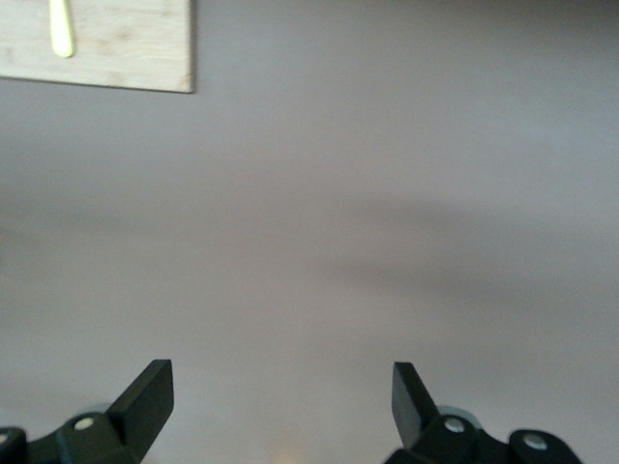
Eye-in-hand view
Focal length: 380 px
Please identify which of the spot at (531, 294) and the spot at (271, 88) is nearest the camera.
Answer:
The spot at (271, 88)
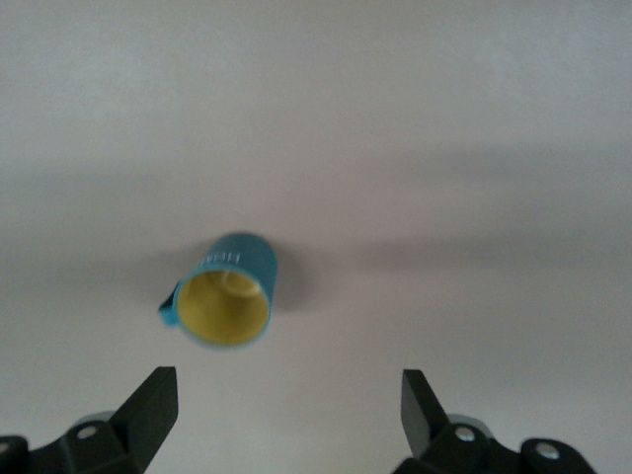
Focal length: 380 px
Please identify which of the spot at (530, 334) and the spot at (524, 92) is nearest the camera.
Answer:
The spot at (524, 92)
